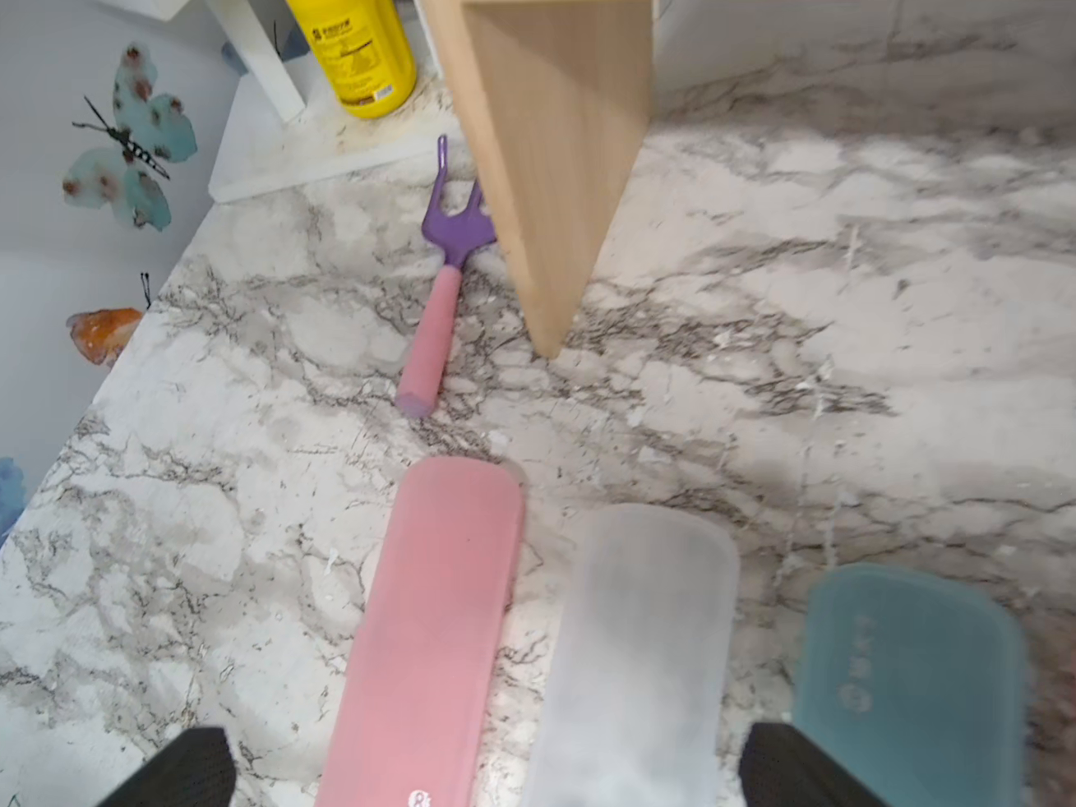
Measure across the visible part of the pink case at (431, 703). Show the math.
Physical size ≈ 7.6 cm
Opposite edges: (345, 686), (483, 714)
Size in pixels = √((483 − 345)² + (714 − 686)²) = 141 px
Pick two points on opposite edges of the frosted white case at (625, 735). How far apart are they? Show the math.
Physical size ≈ 7.8 cm
Opposite edges: (541, 717), (713, 755)
Size in pixels = √((713 − 541)² + (755 − 717)²) = 176 px
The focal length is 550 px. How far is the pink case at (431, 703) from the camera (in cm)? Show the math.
Depth = focal length × physical size ÷ size in pixels = 550 × 7.6 ÷ 141 = 29.6 cm
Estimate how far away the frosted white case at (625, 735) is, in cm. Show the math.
Depth = focal length × physical size ÷ size in pixels = 550 × 7.8 ÷ 176 = 24.4 cm
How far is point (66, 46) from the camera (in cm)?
44.9
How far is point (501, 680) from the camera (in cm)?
28.8
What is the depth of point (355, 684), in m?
0.30
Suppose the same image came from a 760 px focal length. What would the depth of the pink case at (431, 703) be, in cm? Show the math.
Depth = focal length × physical size ÷ size in pixels = 760 × 7.6 ÷ 141 = 41.0 cm
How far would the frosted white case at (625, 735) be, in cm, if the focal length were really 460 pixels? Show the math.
Depth = focal length × physical size ÷ size in pixels = 460 × 7.8 ÷ 176 = 20.4 cm
